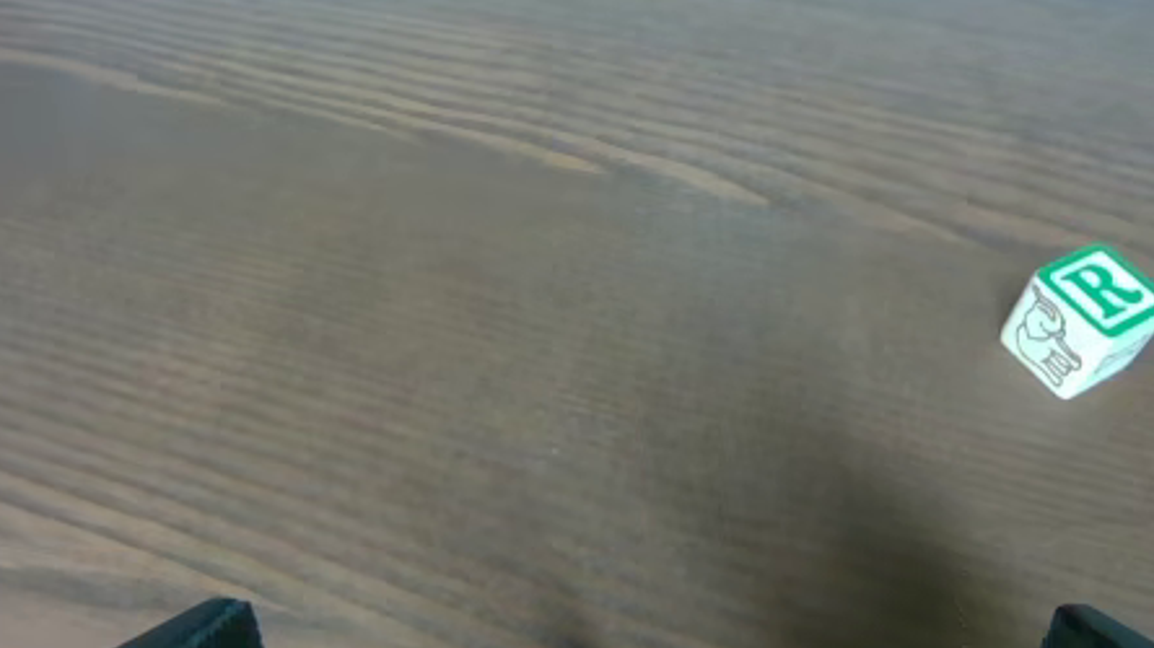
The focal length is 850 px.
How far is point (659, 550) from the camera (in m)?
0.22
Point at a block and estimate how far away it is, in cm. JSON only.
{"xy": [1093, 309], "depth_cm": 23.9}
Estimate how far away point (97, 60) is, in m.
0.35
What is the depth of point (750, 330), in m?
0.27
